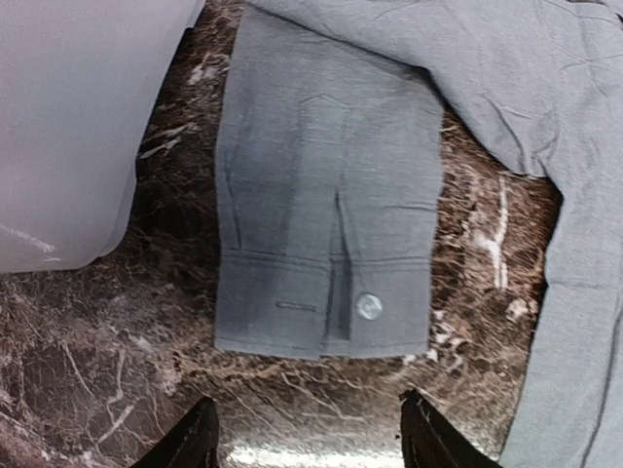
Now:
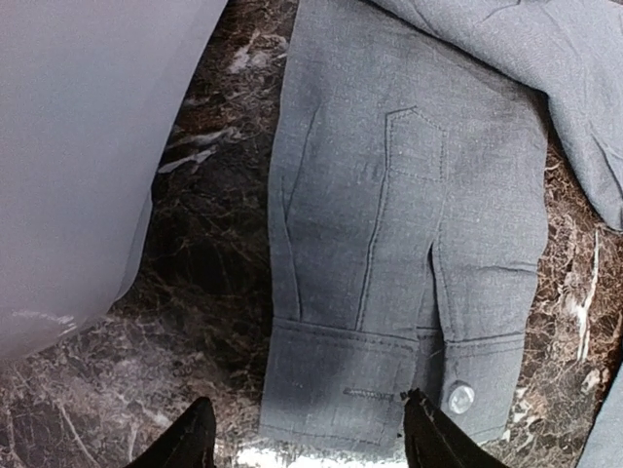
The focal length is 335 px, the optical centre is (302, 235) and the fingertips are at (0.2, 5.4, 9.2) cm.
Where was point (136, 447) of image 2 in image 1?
[124, 370]
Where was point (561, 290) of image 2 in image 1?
[466, 226]
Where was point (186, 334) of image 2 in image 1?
[160, 271]
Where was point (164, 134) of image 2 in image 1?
[141, 126]
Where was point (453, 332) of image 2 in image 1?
[358, 254]
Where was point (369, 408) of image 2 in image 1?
[296, 318]
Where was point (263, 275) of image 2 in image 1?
[214, 222]
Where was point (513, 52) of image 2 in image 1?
[395, 41]
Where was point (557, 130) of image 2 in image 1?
[444, 96]
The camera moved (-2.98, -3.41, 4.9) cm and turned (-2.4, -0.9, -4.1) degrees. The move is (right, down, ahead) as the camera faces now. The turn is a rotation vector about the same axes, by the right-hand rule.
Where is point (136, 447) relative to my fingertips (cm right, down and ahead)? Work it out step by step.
In image 1: (124, 370)
Lens distortion: too large to triangulate
Estimated depth ≈ 12.0 cm
Right of the camera ≈ -7.7 cm
Down from the camera ≈ 9.8 cm
From the fingertips = (right, down, depth) - fingertips = (-7.7, 9.8, 12.0) - (0.2, 5.4, 9.2) = (-7.9, 4.4, 2.8) cm
Between the fingers? no
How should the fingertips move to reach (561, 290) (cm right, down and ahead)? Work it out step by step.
In image 1: (466, 226)
Lens distortion: too large to triangulate
Estimated depth ≈ 13.0 cm
Right of the camera ≈ 12.8 cm
Down from the camera ≈ 2.7 cm
From the fingertips = (right, down, depth) - fingertips = (12.8, 2.7, 13.0) - (0.2, 5.4, 9.2) = (12.6, -2.7, 3.8) cm
Between the fingers? no
